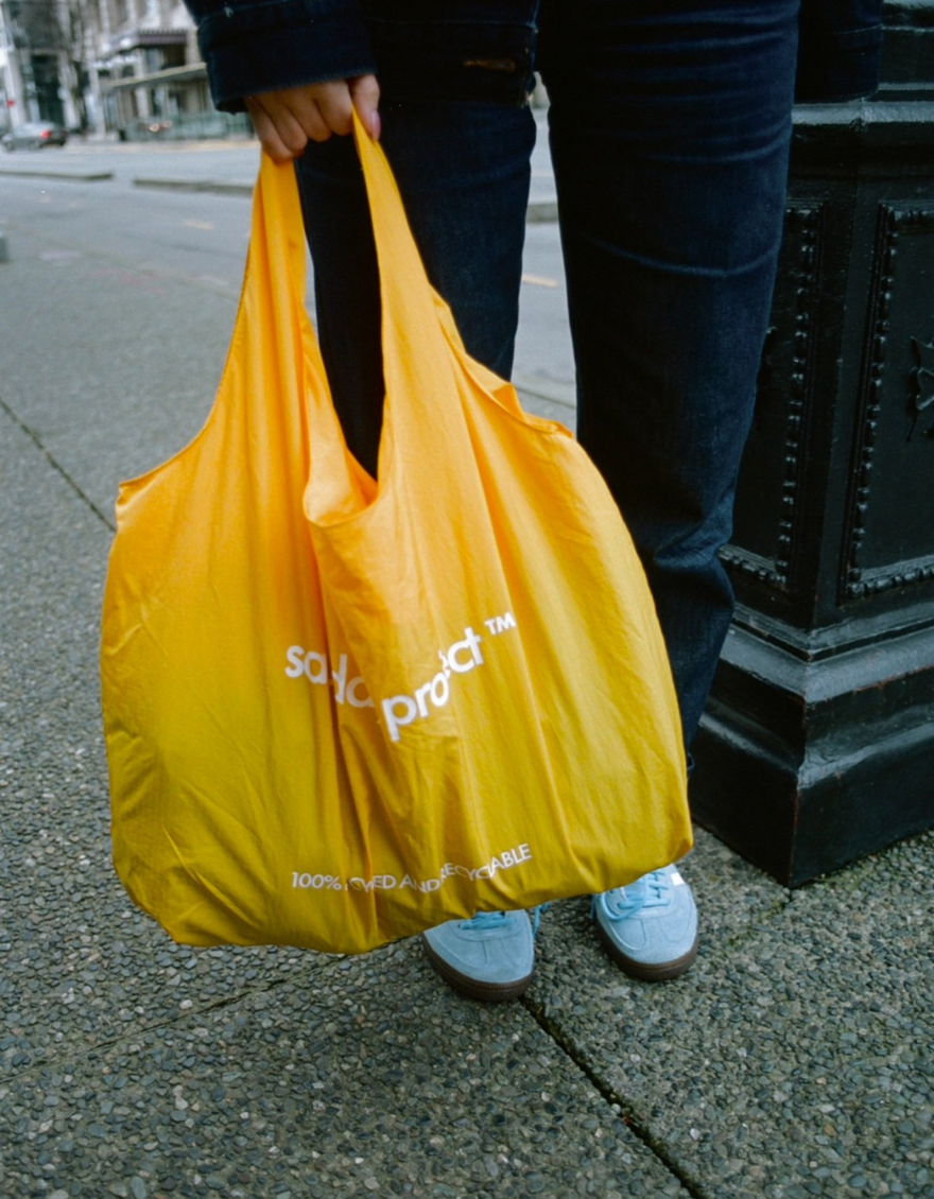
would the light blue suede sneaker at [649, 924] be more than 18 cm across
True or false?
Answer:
false
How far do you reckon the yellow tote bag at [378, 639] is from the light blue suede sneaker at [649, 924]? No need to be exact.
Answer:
47 cm
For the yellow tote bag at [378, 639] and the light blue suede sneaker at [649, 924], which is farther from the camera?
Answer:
the light blue suede sneaker
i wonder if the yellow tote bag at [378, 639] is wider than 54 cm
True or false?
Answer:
false
